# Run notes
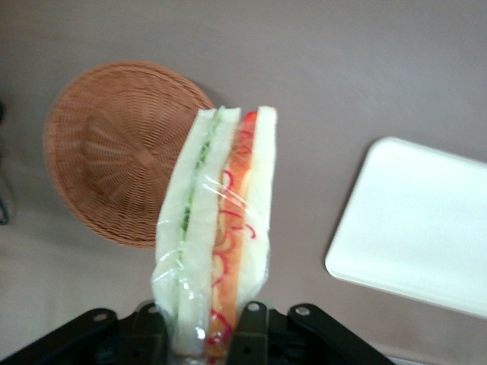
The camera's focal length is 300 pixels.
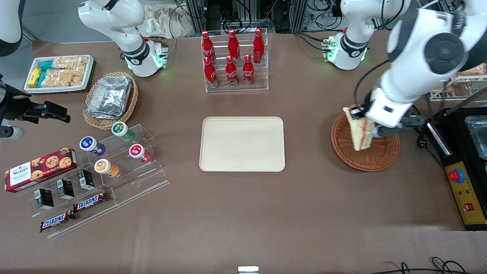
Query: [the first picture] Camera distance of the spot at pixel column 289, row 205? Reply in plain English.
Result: It's roughly 51.8 cm from the lens.
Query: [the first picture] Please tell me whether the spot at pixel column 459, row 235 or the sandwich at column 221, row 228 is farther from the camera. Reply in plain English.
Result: The more distant is the spot at pixel column 459, row 235.
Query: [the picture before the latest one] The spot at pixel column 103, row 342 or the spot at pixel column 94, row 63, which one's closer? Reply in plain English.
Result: The spot at pixel column 103, row 342 is nearer the lens.
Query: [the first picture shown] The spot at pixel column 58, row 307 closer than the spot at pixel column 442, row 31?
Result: no
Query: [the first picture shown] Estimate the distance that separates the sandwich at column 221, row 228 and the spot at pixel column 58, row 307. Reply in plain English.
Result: It comes to 65.5 cm.
